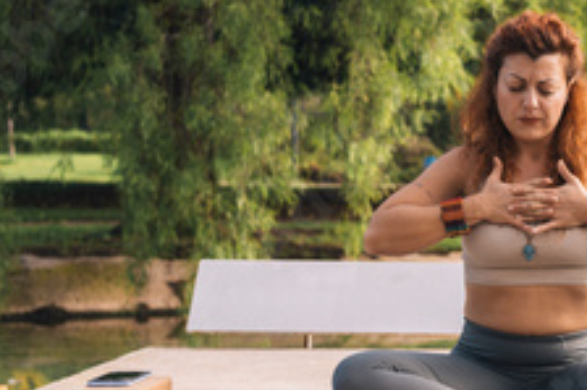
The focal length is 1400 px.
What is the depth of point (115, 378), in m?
4.414
